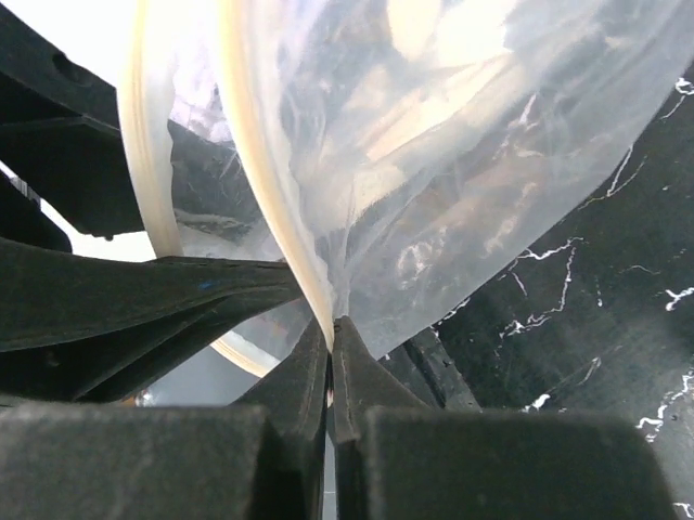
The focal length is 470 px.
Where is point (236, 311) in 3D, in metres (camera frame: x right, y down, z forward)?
(-0.033, 0.016, 0.142)

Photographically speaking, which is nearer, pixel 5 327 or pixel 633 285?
pixel 5 327

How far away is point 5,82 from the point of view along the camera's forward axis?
0.314ft

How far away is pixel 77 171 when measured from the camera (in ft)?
0.411

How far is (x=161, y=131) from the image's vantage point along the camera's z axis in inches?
4.86

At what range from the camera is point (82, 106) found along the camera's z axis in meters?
0.110

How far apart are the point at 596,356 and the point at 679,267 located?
0.201 feet

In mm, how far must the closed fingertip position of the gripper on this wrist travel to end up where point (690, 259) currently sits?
187

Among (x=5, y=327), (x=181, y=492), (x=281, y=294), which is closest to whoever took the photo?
(x=181, y=492)

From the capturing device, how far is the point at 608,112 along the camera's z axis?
25.6 centimetres

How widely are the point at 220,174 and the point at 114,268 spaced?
5.6cm

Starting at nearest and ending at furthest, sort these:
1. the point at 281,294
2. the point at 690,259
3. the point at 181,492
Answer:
the point at 181,492 < the point at 281,294 < the point at 690,259

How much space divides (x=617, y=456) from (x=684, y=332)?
242 mm

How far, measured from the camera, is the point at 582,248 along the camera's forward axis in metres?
0.265

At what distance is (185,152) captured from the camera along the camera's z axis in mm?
134

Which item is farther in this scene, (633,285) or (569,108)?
(569,108)

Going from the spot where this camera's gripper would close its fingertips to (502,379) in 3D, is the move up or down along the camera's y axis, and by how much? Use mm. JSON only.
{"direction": "down", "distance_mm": 55}

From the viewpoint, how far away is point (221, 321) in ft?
0.468

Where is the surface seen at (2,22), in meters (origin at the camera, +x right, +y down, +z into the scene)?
(-0.073, -0.051, 0.098)

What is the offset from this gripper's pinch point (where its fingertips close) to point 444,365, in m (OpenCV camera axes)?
(0.073, 0.054, 0.183)

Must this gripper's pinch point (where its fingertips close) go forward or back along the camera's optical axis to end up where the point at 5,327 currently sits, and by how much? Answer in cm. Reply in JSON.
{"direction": "back", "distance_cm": 7.4}

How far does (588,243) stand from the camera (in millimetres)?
263

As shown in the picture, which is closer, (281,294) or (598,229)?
(281,294)

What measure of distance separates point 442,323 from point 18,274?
287mm

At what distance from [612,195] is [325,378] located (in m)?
0.223

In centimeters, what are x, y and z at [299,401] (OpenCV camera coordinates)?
(-0.8, 2.4, 8.0)

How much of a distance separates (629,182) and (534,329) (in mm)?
97
